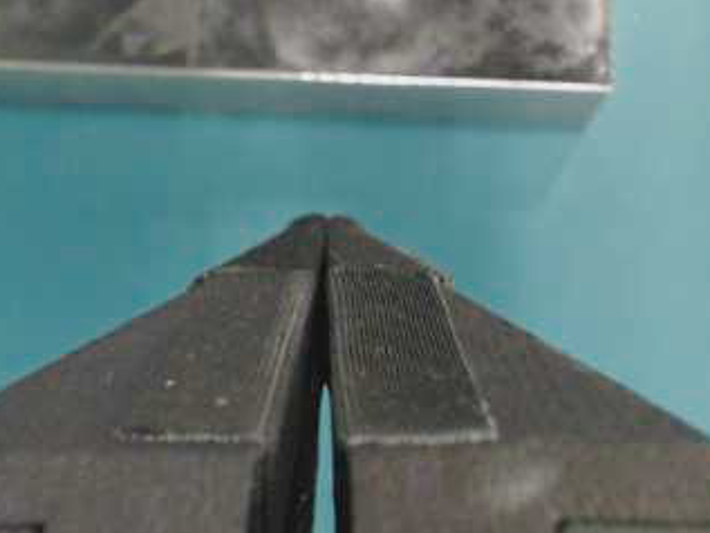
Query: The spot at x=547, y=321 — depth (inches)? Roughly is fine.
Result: The spot at x=547, y=321 sits about 10 in away.
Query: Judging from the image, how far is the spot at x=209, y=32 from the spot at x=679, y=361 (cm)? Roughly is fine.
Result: ~10 cm
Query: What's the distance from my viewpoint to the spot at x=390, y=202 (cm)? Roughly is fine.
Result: It's roughly 26 cm from the lens.
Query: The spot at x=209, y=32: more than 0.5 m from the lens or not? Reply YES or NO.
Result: NO.
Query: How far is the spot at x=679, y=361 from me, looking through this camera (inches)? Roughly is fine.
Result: Around 10 in.
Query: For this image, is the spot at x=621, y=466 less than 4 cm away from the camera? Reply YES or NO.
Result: NO.
